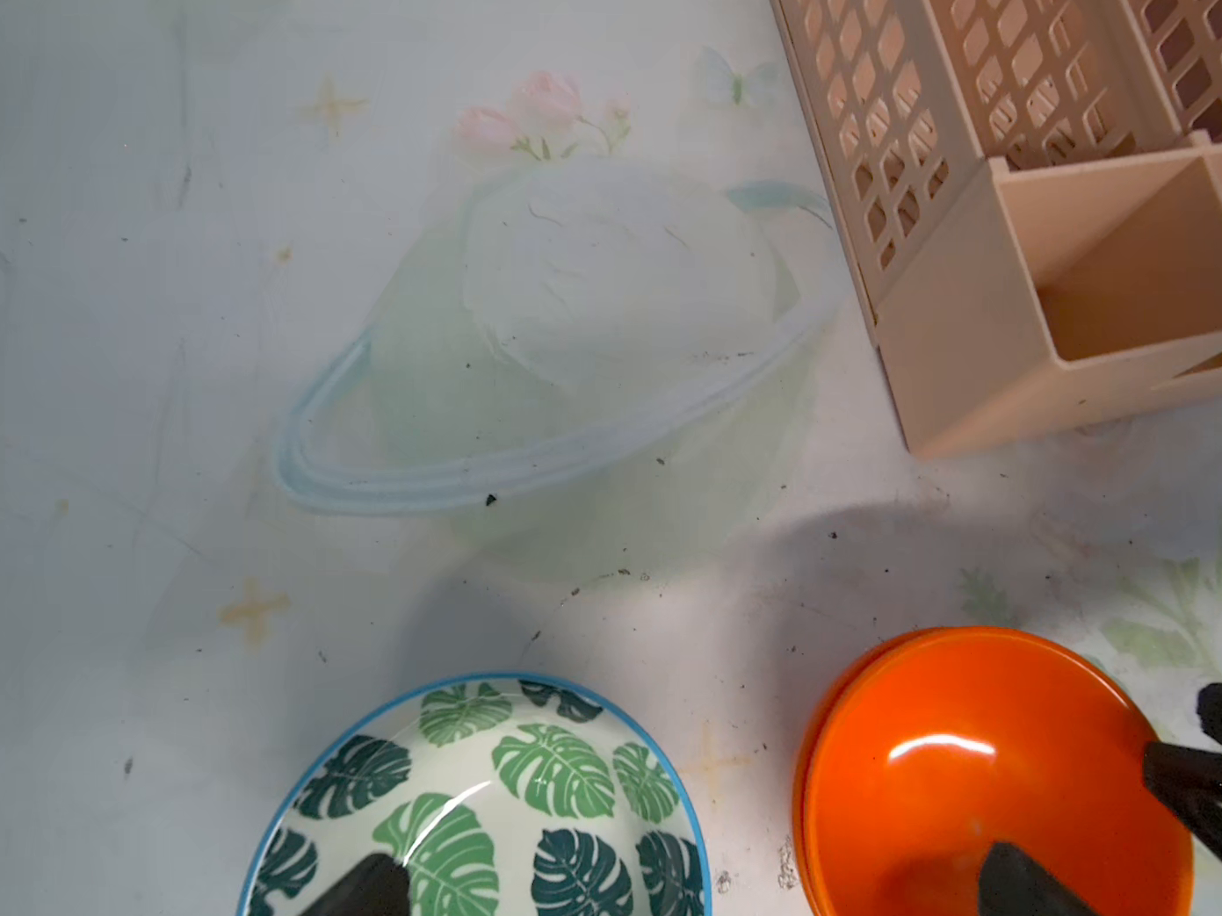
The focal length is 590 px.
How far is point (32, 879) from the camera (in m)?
0.201
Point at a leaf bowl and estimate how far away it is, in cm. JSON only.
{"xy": [500, 779], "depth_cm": 20.3}
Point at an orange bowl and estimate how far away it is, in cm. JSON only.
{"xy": [968, 742], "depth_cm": 20.7}
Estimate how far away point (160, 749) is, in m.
0.213
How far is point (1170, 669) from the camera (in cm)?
27.0
